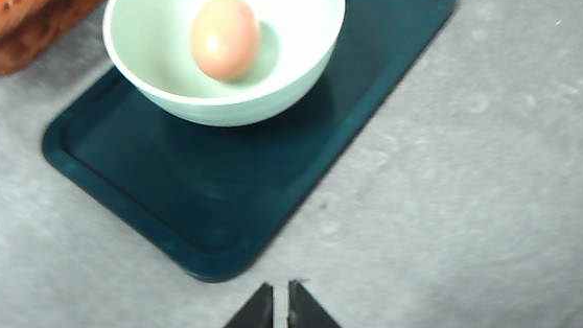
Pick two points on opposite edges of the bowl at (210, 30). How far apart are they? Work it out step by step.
True size ≈ 12.7 cm
Endpoints: (103, 30), (339, 30)
Size in pixels = 339 − 103 = 236 px
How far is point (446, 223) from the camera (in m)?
0.262
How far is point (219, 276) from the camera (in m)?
0.249
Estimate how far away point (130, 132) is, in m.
0.300
